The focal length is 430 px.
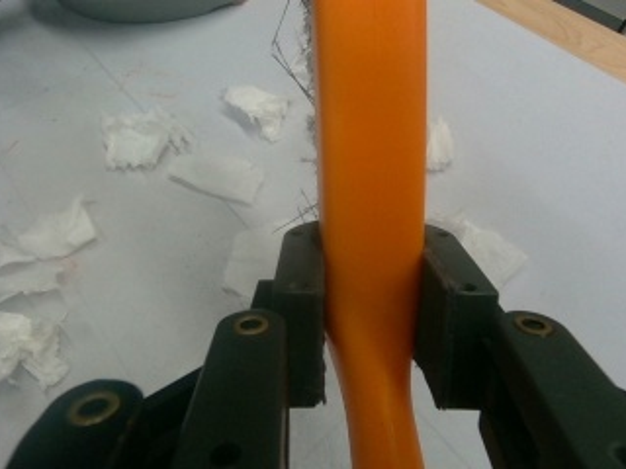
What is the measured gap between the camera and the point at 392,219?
0.282 ft

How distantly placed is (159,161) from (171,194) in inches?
1.15

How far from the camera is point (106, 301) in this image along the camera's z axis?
8.73 inches

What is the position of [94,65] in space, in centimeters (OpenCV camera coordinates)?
(-16.5, -12.9, 32.7)

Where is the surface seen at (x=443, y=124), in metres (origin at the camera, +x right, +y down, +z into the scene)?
(0.089, -0.075, 0.285)

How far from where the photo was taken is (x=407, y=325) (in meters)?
0.092

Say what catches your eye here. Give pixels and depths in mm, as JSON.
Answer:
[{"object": "brush handle", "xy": [374, 147], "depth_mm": 83}]

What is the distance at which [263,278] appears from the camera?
221mm

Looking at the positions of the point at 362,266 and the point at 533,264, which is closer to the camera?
the point at 362,266

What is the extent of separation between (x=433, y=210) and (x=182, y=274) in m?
0.147

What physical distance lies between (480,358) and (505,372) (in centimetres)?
1.0

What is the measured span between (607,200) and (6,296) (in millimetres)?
347

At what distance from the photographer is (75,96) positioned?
0.308 metres

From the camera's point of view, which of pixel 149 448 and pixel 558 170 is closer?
pixel 149 448

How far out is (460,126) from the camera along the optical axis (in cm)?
29.0

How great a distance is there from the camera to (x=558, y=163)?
0.893 feet

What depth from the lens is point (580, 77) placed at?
0.319 m

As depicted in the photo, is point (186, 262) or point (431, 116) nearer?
point (186, 262)
